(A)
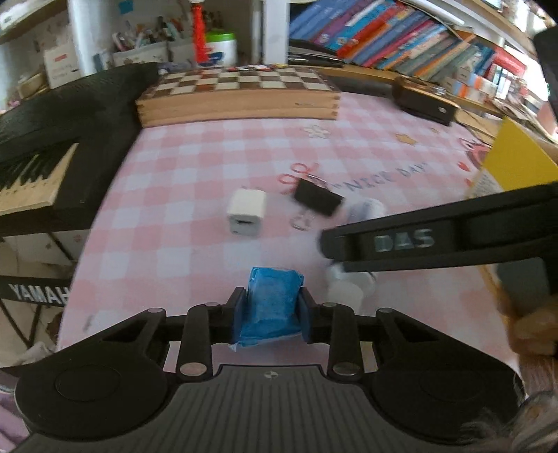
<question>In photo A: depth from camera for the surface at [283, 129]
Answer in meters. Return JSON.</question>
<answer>{"estimate_m": 0.319}</answer>
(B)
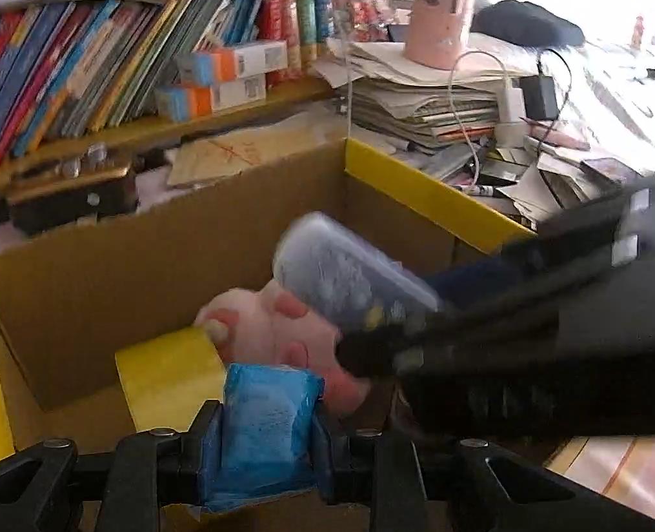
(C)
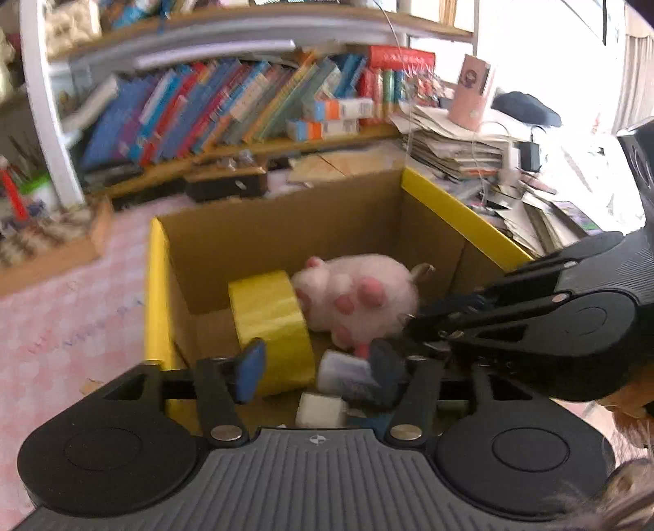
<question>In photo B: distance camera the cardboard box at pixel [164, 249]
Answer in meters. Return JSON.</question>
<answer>{"estimate_m": 0.250}</answer>
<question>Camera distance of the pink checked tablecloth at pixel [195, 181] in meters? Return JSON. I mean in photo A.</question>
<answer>{"estimate_m": 0.247}</answer>
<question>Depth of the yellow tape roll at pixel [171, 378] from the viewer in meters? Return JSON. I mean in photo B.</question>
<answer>{"estimate_m": 0.182}</answer>
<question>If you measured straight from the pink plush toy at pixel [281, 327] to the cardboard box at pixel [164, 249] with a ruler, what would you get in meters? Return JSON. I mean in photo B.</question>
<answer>{"estimate_m": 0.076}</answer>
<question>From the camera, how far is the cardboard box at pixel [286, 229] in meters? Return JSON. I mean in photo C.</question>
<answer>{"estimate_m": 0.265}</answer>
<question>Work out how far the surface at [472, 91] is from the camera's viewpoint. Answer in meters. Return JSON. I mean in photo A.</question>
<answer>{"estimate_m": 0.448}</answer>
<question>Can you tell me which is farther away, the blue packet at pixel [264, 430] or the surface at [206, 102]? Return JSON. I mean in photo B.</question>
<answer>{"estimate": "surface at [206, 102]"}</answer>
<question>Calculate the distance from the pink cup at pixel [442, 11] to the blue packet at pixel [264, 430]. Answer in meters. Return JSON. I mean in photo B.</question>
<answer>{"estimate_m": 0.606}</answer>
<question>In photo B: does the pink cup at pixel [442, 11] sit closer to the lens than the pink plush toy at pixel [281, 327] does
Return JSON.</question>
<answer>{"estimate": false}</answer>
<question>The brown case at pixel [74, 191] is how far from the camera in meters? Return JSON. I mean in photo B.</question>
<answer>{"estimate_m": 0.409}</answer>
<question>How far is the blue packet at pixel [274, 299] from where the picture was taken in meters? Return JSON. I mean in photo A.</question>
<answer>{"estimate_m": 0.133}</answer>
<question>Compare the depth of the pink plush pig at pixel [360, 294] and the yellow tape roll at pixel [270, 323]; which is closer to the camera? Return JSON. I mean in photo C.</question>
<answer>{"estimate": "yellow tape roll"}</answer>
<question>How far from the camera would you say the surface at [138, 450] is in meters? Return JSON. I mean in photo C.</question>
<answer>{"estimate_m": 0.048}</answer>
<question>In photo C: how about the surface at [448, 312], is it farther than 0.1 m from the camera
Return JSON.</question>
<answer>{"estimate": true}</answer>
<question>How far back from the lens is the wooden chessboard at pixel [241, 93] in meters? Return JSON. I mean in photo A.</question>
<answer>{"estimate_m": 0.308}</answer>
